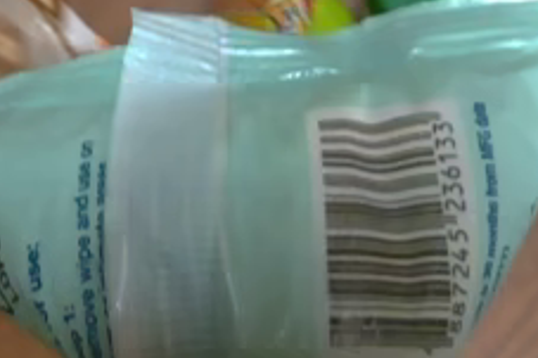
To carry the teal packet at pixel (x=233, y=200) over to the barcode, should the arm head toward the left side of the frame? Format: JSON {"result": "no"}
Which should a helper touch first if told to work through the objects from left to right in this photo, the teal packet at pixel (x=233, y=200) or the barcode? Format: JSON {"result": "the teal packet"}
